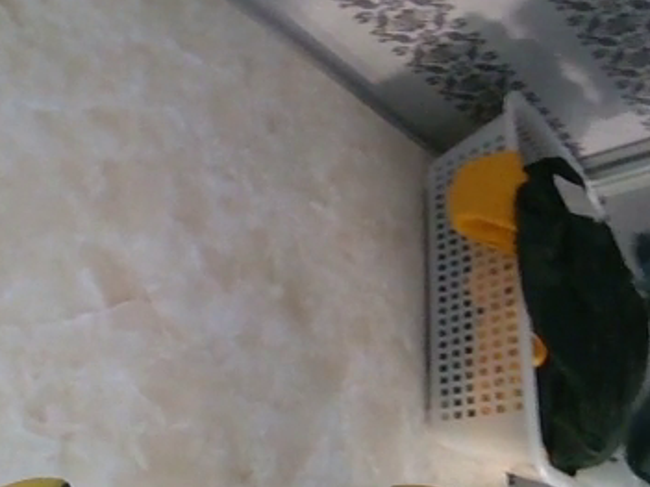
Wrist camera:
the surface at [49, 163] distance from lens: 15 inches
viewer distance to the black t-shirt near [578, 321]: 23 inches
depth reading for the orange-yellow t-shirt near [486, 195]: 25 inches
the white basket near [467, 302] depth estimate: 25 inches
d_depth(the surface at [187, 15], the surface at [228, 484]): 3 inches
lens-to-surface at [26, 199] distance: 14 inches
the surface at [449, 210] camera distance: 26 inches
